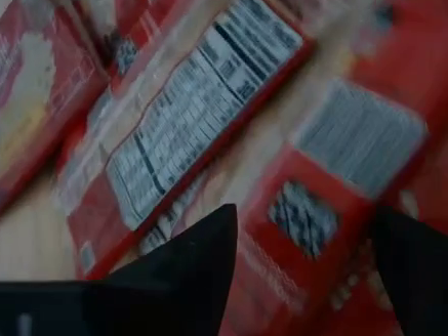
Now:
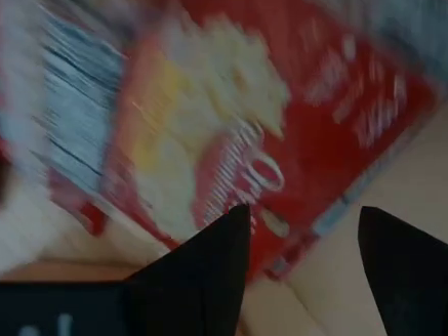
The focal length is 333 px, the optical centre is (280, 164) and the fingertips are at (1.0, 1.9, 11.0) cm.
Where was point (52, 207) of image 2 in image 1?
[57, 232]
